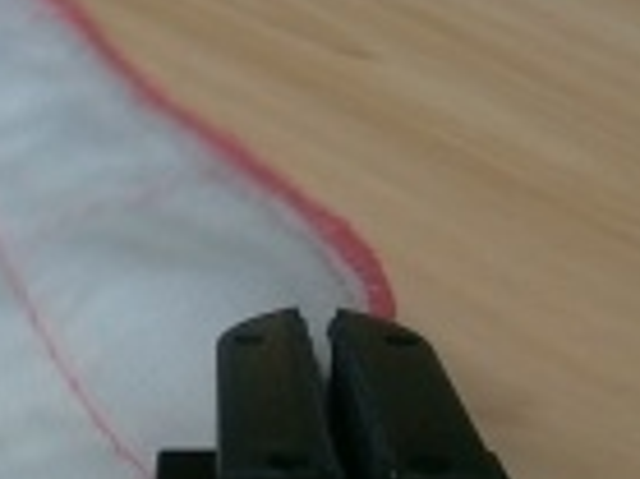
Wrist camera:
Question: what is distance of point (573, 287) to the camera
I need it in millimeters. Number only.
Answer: 204

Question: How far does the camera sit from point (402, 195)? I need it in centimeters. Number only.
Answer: 21.7

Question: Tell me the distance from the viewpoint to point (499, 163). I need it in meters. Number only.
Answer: 0.224

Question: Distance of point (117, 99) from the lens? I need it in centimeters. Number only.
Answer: 22.9

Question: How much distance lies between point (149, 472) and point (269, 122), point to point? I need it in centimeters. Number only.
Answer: 9.1

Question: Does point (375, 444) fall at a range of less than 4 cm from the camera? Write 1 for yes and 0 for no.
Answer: 0

